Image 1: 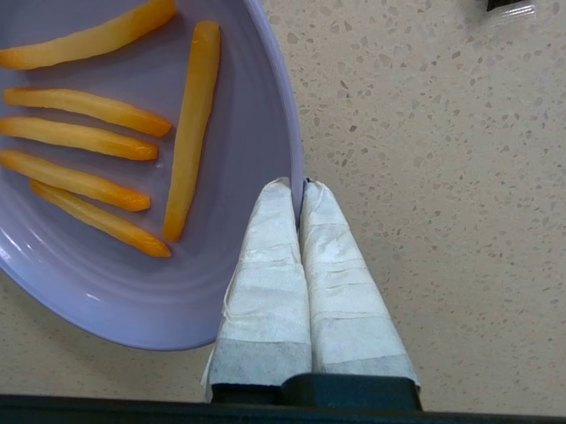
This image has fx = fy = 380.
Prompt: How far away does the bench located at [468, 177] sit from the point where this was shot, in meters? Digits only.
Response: 0.195

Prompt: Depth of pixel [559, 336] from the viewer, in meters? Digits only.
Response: 0.244

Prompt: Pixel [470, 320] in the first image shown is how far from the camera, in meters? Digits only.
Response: 0.239

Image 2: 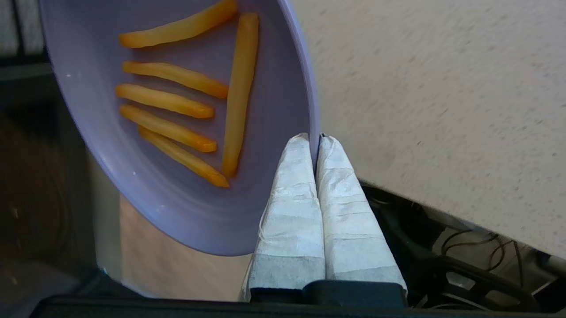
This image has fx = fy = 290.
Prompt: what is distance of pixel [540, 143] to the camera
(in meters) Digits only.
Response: 0.239

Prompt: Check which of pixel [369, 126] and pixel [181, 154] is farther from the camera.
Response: pixel [369, 126]

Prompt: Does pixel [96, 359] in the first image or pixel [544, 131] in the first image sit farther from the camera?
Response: pixel [96, 359] in the first image

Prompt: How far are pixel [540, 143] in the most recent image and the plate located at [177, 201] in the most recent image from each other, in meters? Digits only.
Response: 0.302

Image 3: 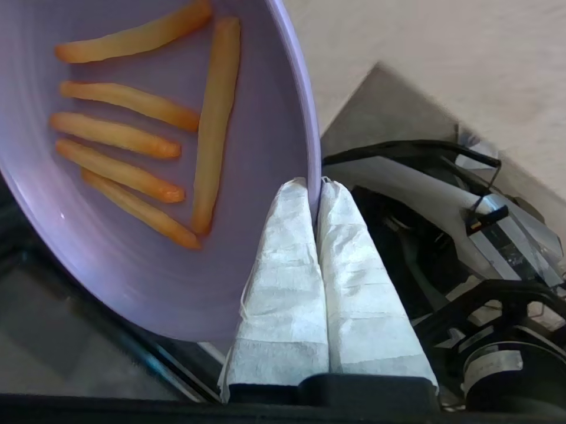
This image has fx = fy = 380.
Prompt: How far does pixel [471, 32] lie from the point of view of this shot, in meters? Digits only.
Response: 0.245

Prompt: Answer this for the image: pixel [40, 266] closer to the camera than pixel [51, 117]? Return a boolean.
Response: False

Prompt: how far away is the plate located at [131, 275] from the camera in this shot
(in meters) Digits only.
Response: 0.206

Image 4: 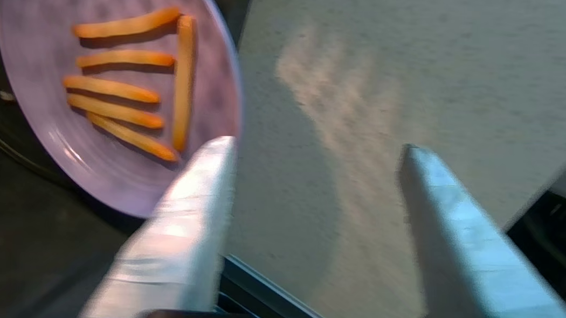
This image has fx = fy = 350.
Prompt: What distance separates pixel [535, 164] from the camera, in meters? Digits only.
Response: 0.250

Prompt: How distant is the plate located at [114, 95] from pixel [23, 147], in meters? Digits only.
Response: 0.160

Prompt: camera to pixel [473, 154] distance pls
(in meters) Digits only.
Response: 0.262

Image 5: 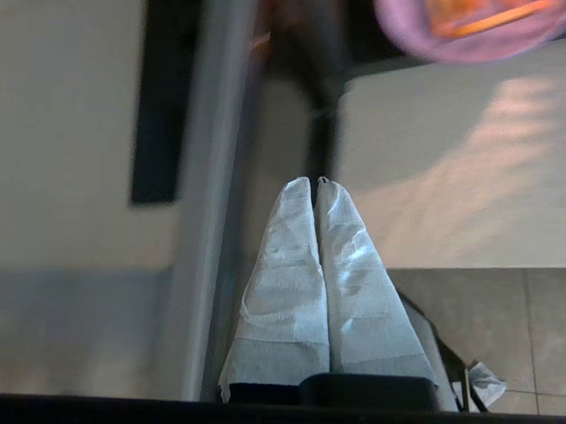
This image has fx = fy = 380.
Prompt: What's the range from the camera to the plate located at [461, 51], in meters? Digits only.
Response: 0.405

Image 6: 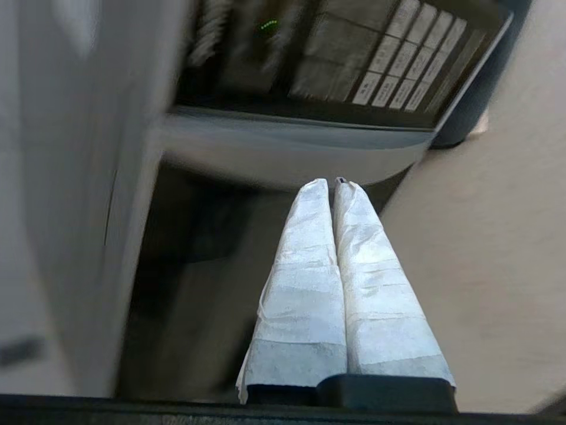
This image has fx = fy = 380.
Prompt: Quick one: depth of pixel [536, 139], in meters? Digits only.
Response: 0.305

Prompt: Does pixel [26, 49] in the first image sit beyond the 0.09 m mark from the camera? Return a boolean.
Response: True

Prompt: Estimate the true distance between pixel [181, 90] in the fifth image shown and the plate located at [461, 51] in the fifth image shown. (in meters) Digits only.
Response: 0.381

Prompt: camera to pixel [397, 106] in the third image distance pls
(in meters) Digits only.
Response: 0.281

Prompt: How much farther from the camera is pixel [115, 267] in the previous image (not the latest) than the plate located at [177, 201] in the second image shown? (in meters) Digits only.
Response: 0.380

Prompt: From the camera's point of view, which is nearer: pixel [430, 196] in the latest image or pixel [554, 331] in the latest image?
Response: pixel [554, 331] in the latest image

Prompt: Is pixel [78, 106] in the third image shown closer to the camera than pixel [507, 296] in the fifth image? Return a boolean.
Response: True

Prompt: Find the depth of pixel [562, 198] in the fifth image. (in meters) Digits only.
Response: 0.414

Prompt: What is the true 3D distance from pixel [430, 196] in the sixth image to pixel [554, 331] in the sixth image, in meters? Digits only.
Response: 0.157

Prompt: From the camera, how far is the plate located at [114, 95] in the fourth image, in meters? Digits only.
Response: 0.265

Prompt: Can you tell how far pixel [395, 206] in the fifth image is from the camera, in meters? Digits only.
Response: 0.469

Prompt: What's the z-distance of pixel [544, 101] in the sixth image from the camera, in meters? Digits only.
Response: 0.298

